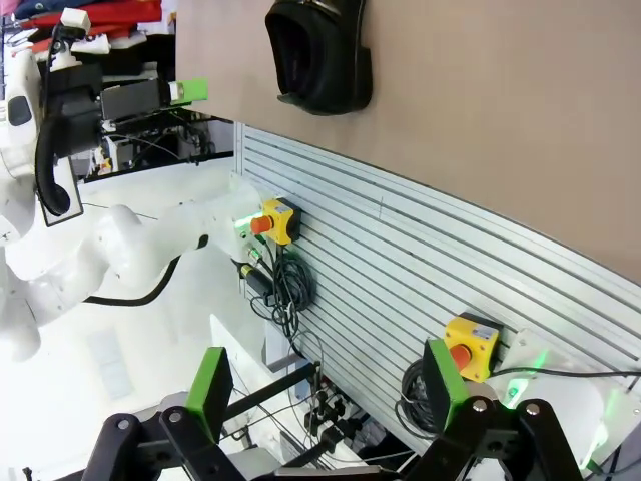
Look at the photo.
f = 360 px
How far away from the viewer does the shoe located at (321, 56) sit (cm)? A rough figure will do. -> 34 cm
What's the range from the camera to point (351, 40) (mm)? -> 347 mm
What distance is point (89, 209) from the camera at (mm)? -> 924 mm
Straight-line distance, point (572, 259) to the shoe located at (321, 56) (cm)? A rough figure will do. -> 38 cm
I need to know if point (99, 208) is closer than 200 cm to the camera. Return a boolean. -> true
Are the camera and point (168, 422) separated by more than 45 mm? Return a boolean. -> true
